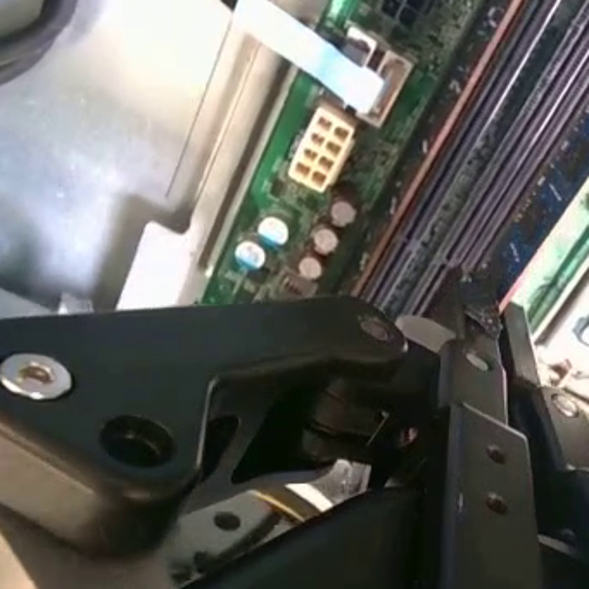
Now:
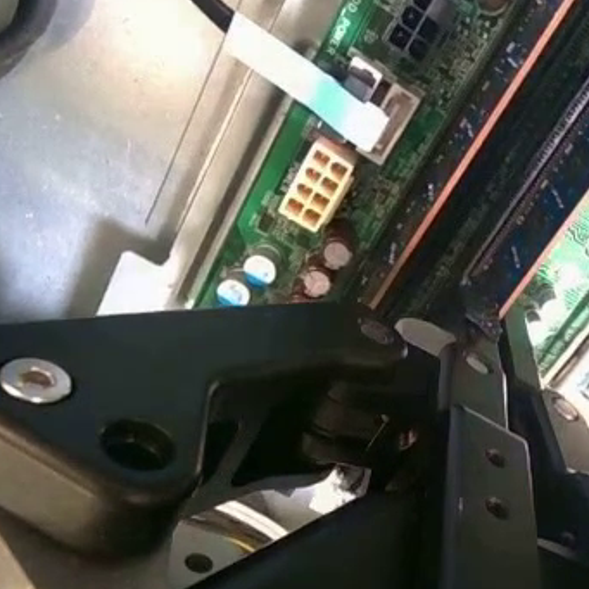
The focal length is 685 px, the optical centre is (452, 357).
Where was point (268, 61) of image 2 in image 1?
[274, 34]
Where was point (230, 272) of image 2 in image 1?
[246, 235]
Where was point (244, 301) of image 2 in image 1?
[259, 264]
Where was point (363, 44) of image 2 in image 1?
[358, 16]
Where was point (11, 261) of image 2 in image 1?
[45, 238]
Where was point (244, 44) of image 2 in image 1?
[251, 19]
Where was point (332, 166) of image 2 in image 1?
[335, 130]
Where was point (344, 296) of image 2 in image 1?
[350, 254]
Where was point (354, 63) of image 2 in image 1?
[351, 34]
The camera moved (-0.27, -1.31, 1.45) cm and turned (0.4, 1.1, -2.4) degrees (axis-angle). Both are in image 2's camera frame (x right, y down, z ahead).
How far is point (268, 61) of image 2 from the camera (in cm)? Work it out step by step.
Same point in image 1: (274, 34)
Lens distortion: small
Without the rotation = (274, 34) rotated by (-0.4, -1.1, 2.4) degrees = (274, 31)
Disparity in y = 31 - 61 = -30 px
Pixels from centre = 31 - 357 = -326 px
Depth = (focal length * move down - pixels from centre * move ahead) / disparity = (685 * (-1.31) - (-326) * 1.45) / (-30) = (-897.35 - (-472.7)) / (-30) = -424.65 / (-30) = 14.2 cm
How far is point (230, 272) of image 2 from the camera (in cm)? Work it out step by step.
Same point in image 1: (246, 235)
Lens distortion: small
Without the rotation = (246, 235) rotated by (-0.4, -1.1, 2.4) degrees = (237, 230)
Disparity in y = 230 - 272 = -42 px
Pixels from centre = 230 - 357 = -127 px
Depth = (focal length * move down - pixels from centre * move ahead) / disparity = (685 * (-1.31) - (-127) * 1.45) / (-42) = (-897.35 - (-184.15)) / (-42) = -713.2 / (-42) = 17.0 cm
